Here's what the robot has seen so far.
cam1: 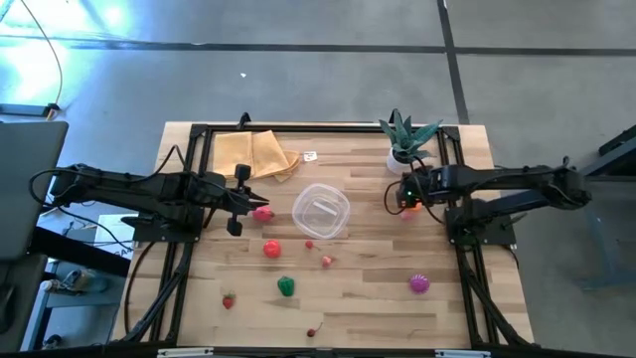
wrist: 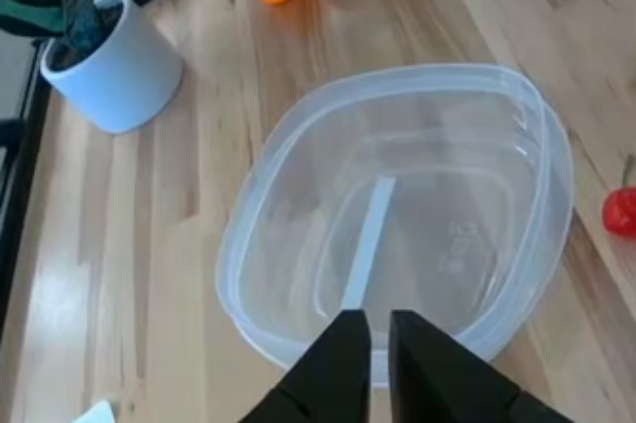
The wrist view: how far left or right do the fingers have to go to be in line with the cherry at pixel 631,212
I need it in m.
Right 0.120 meters.

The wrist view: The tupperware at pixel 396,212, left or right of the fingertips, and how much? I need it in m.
Right 0.025 meters.

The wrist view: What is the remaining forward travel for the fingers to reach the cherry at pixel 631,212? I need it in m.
0.162 meters.

